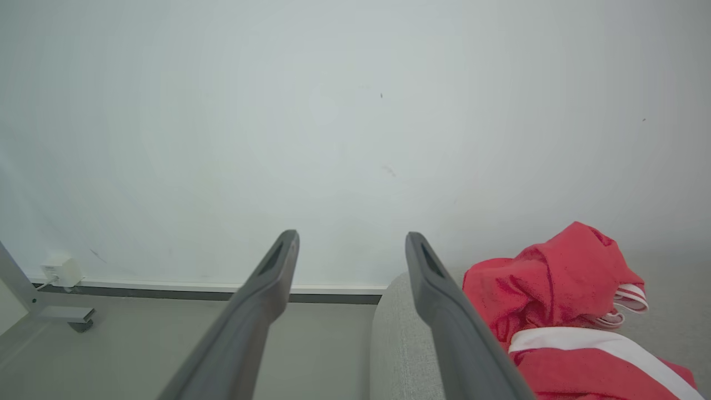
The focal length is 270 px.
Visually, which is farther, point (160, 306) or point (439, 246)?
point (160, 306)

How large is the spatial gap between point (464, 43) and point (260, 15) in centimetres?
38.0

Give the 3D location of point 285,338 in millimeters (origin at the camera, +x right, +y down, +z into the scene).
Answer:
(-193, 328, 755)

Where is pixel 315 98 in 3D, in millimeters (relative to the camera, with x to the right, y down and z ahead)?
(-80, -253, 556)

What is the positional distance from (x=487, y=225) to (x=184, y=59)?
0.773m

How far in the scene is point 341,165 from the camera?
62.5 centimetres

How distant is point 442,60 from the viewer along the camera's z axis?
505mm

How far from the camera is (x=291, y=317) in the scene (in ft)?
2.666

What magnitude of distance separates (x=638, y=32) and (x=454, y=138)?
0.369 metres

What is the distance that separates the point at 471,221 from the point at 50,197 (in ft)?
3.788

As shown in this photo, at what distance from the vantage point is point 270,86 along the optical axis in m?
0.550

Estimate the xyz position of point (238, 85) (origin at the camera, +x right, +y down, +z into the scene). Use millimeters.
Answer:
(-240, -281, 554)

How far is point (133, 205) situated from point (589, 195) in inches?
45.51

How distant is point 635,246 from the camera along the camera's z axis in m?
0.678

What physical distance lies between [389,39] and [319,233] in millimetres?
462

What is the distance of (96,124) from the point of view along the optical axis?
0.611 m

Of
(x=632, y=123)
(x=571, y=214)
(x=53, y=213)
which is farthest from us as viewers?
(x=53, y=213)

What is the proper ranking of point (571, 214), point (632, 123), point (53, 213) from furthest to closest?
point (53, 213)
point (571, 214)
point (632, 123)

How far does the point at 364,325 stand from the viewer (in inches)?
30.79

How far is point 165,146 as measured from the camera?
0.629 m

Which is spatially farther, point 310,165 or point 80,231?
point 80,231

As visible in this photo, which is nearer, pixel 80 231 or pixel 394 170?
pixel 394 170

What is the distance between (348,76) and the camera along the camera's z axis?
20.93 inches
